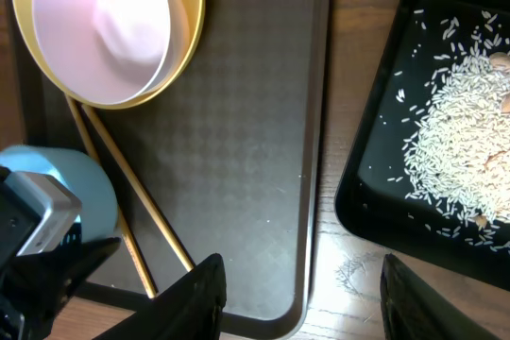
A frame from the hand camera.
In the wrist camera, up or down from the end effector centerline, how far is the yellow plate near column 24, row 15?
Up 83mm

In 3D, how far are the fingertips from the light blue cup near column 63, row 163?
About 261mm

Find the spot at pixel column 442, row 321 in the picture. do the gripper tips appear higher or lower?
Higher

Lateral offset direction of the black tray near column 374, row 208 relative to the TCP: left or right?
Right

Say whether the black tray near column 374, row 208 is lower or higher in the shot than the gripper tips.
Higher

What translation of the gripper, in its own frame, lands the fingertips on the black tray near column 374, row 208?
Right 62mm; down 65mm; forward 148mm

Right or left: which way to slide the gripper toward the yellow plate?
Left

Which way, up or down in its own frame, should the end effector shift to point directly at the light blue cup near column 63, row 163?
Down

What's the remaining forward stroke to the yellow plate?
About 231mm

